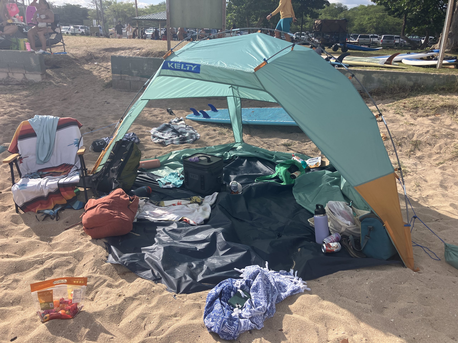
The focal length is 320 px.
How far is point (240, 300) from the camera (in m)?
2.424
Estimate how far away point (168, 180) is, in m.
4.531
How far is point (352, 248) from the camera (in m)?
3.035
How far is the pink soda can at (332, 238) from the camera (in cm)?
308.2
